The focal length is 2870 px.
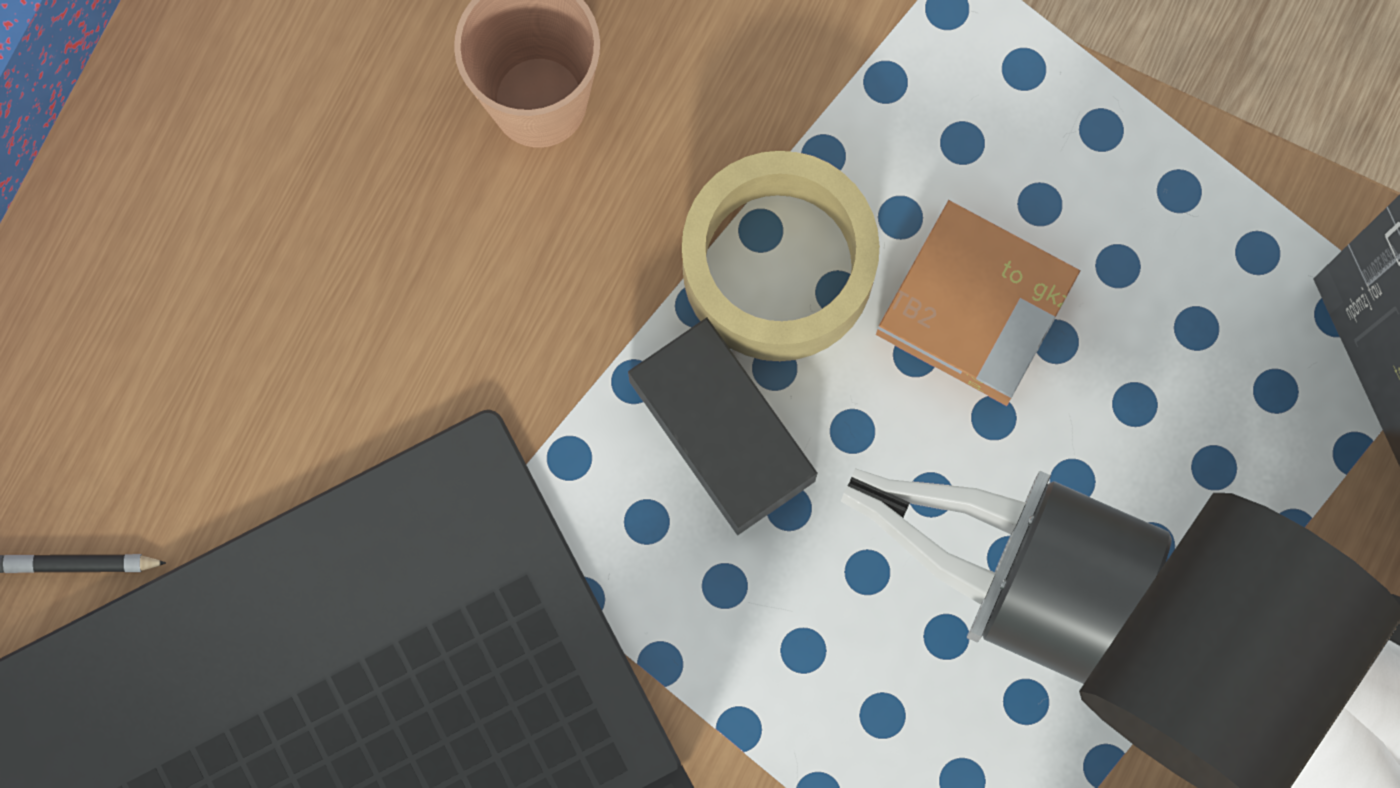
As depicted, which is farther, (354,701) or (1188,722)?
(354,701)

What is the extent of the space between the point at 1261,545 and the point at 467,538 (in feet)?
1.65

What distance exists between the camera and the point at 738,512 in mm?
1433

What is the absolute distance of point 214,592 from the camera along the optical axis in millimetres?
1452

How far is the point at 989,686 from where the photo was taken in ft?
4.78

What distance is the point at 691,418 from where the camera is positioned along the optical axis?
4.728 ft

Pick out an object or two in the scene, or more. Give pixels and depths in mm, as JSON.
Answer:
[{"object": "box", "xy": [977, 302], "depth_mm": 1461}, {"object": "pen", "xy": [76, 563], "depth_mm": 1458}]

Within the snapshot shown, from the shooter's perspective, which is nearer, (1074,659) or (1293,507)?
(1074,659)

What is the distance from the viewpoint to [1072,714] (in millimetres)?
1453

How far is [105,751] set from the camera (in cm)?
143.9

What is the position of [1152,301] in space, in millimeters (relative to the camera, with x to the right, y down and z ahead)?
(235, -48, 1488)

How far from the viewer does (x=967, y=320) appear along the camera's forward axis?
1460 millimetres

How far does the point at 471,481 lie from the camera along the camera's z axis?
1461 millimetres

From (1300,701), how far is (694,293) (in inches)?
18.33

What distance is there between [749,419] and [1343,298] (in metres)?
0.31

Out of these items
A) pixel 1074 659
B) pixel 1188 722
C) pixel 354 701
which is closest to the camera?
pixel 1188 722

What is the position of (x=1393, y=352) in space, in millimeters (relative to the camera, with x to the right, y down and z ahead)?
(340, -20, 1406)

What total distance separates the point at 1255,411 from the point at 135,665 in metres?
0.59
